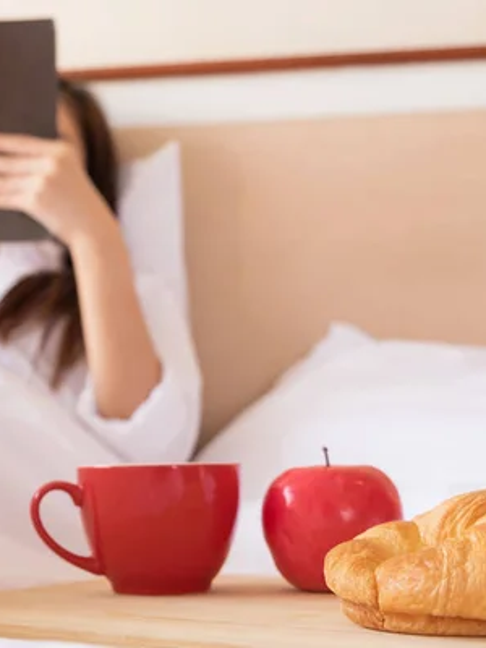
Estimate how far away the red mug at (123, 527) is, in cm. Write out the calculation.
Edge pixels: (29, 513), (238, 513)
Physical size ≈ 11.6 cm
Size in the image = 238 − 29 = 209 px
Focal length ≈ 1190 px
Distance from the camera = focal length × physical size / size in the image = 1190 × 11.6 / 209 = 66.0 cm
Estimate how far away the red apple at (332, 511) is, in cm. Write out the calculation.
Edge pixels: (280, 574), (383, 471)
Physical size ≈ 8.1 cm
Size in the image = √((383 − 280)² + (574 − 471)²) = 146 px
Distance from the camera = focal length × physical size / size in the image = 1190 × 8.1 / 146 = 66.0 cm
